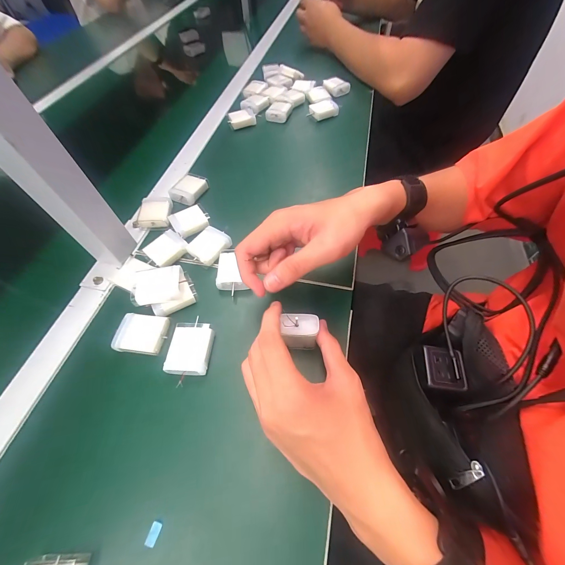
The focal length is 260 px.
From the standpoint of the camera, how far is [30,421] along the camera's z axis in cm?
25.3

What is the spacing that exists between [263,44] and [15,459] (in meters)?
0.996

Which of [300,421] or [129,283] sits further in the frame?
[129,283]

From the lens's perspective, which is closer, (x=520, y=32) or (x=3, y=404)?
(x=3, y=404)

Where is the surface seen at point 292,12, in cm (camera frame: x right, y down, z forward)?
(3.5, -92.1, 88.1)

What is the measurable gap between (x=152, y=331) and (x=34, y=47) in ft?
4.262

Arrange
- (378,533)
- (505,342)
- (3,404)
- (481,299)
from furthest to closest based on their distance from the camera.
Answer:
1. (481,299)
2. (505,342)
3. (3,404)
4. (378,533)

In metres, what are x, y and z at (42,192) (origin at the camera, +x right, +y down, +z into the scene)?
(-0.235, -0.087, 0.253)

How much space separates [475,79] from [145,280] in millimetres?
811

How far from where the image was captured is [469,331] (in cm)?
32.0

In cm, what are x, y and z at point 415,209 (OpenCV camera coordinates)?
(15.3, -8.3, 29.7)

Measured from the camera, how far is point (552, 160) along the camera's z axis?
255 millimetres

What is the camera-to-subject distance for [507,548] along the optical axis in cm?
28.9

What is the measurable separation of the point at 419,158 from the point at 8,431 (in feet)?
3.150

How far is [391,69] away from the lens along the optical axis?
529 mm

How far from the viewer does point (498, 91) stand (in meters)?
0.626

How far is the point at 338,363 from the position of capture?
0.752 ft

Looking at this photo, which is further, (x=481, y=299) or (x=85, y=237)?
(x=481, y=299)

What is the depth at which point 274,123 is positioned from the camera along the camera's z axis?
20.72 inches

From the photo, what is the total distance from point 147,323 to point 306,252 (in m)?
0.195

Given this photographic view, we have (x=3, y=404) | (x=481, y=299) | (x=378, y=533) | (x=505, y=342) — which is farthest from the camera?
(x=481, y=299)

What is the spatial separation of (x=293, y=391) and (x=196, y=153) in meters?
0.458

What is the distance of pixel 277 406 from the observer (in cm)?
18.0
